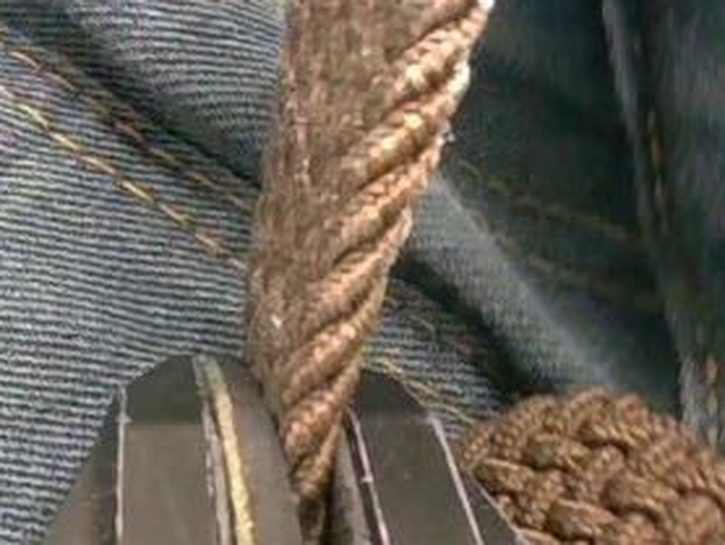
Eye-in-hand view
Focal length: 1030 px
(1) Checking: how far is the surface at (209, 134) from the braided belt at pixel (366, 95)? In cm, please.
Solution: About 3.9 centimeters apart.
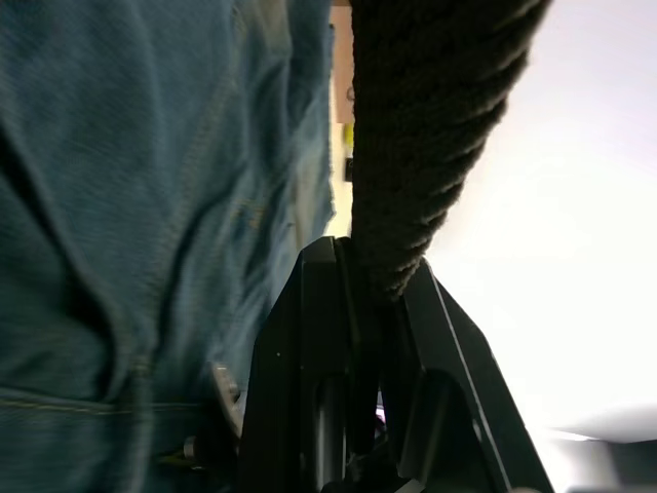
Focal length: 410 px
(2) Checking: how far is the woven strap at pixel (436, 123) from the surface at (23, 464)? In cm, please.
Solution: About 14.0 centimeters apart.
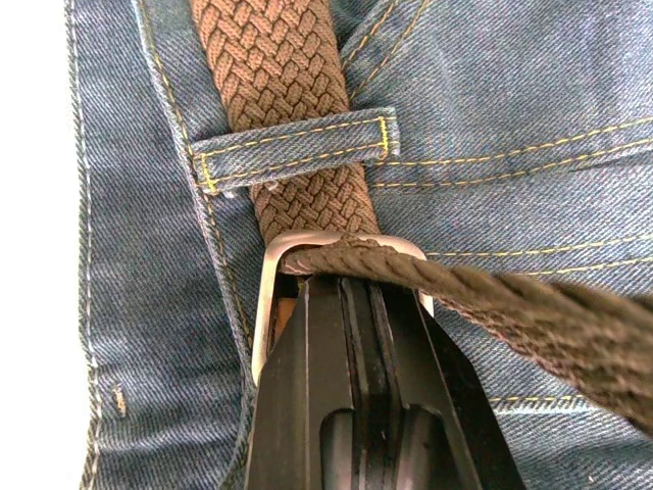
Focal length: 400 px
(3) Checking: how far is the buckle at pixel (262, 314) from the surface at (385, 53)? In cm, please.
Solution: About 7.2 centimeters apart.
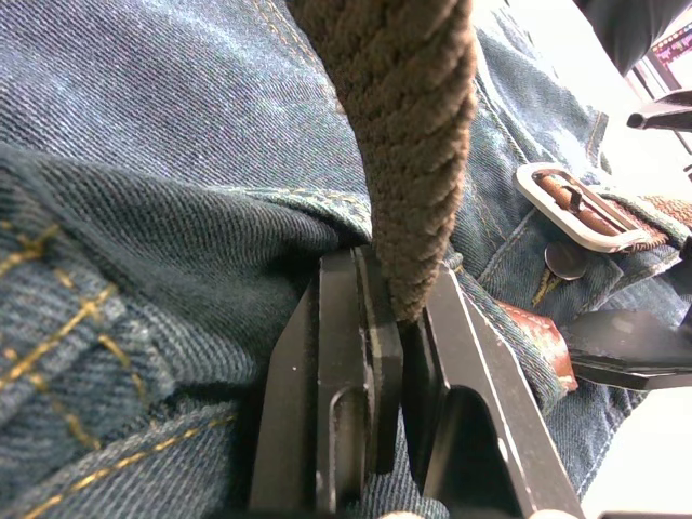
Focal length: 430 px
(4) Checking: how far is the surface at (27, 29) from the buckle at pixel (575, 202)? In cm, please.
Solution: About 16.0 centimeters apart.
